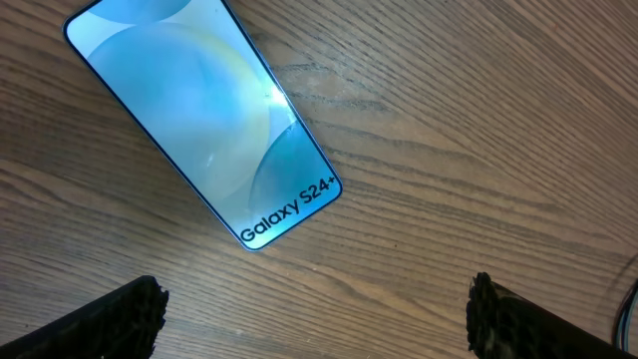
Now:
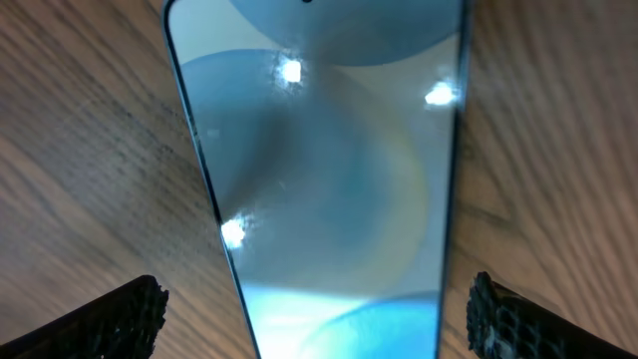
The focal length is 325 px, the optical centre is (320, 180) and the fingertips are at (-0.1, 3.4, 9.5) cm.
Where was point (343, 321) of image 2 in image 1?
[261, 172]
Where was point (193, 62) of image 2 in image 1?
[93, 53]
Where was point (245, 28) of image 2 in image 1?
[107, 22]
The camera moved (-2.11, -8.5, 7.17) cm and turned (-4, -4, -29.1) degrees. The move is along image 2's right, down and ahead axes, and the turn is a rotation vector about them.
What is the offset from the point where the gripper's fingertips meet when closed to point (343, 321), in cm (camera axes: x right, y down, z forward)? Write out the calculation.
Match in image 1: (261, 172)
Lens distortion: small
With the camera's turn undone = (261, 172) rotated by (4, 4, 29.1) degrees = (300, 128)
Parallax in y = 128 − 321 = -193 px
Pixels from centre = 128 − 180 = -52 px
Depth = (focal length × move down − pixels from centre × move ahead) / parallax = (325 × (-8.5) − (-52) × 7.17) / (-193) = (-2762.5 − (-372.84)) / (-193) = -2389.66 / (-193) = 12.4 cm
Right of the camera = (x − centre x) × depth / focal length = (343 − 320) × 12.4 / 325 = 0.9 cm
Down from the camera = (y − centre y) × depth / focal length = (321 − 180) × 12.4 / 325 = 5.4 cm
Offset = (right, down, depth) − fingertips = (0.9, 5.4, 12.4) − (-0.1, 3.4, 9.5) = (1.0, 2.0, 2.9) cm
Would closing now pinch that exact spot? no
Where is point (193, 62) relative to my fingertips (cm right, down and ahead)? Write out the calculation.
Match in image 1: (93, 53)
Lens distortion: small
With the camera's turn undone = (93, 53) rotated by (4, 4, 29.1) degrees = (211, -58)
Parallax in y = -58 − 62 = -120 px
Pixels from centre = -58 − 180 = -238 px
Depth = (focal length × move down − pixels from centre × move ahead) / parallax = (325 × (-8.5) − (-238) × 7.17) / (-120) = (-2762.5 − (-1706.46)) / (-120) = -1056.04 / (-120) = 8.8 cm
Right of the camera = (x − centre x) × depth / focal length = (193 − 320) × 8.8 / 325 = -3.4 cm
Down from the camera = (y − centre y) × depth / focal length = (62 − 180) × 8.8 / 325 = -3.2 cm
Offset = (right, down, depth) − fingertips = (-3.4, -3.2, 8.8) − (-0.1, 3.4, 9.5) = (-3.3, -6.6, -0.7) cm
Would closing now pinch that exact spot? no
